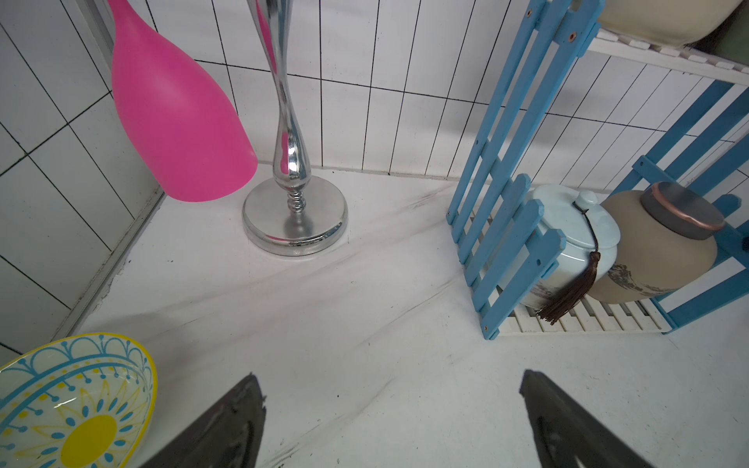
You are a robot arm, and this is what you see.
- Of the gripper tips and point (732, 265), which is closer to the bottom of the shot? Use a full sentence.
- The gripper tips are closer to the bottom edge than point (732, 265).
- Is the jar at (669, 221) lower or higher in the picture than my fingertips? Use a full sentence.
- In the picture, the jar at (669, 221) appears higher than the fingertips.
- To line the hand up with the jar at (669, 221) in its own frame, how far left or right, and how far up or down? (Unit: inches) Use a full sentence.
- The sideways and vertical offset from the gripper's axis to the jar at (669, 221) is 11.9 in to the right and 1.0 in down.
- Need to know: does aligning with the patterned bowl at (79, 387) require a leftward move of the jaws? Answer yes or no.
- yes
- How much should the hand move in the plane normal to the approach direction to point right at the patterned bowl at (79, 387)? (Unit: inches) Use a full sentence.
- In gripper coordinates, pointing the fingers straight at the patterned bowl at (79, 387) calls for a shift of 10.1 in to the left and 4.7 in down.
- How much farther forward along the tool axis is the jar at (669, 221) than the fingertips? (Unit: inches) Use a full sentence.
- The jar at (669, 221) lies ahead of the gripper tips, along the gripper axis, by 7.5 in.
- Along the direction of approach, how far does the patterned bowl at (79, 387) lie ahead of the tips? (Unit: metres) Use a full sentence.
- The patterned bowl at (79, 387) lies ahead of the gripper tips, along the gripper axis, by 0.080 m.
